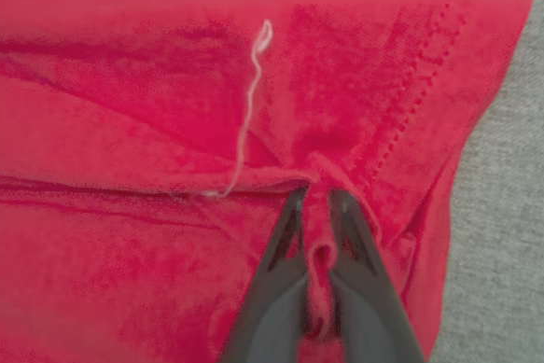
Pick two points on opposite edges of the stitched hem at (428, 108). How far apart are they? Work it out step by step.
Real span ≈ 1.8 cm
Edges: (404, 98), (472, 128)
Span in pixels = √((472 − 404)² + (128 − 98)²) = 74 px
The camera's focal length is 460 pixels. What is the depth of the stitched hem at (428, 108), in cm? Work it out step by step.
Distance = focal length × real span ÷ span in pixels = 460 × 1.8 ÷ 74 = 11.2 cm
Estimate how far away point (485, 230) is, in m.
0.113
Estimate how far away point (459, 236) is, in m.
0.114
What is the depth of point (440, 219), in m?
0.110
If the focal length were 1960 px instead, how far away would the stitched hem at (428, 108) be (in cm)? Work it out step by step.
Distance = focal length × real span ÷ span in pixels = 1960 × 1.8 ÷ 74 = 47.7 cm
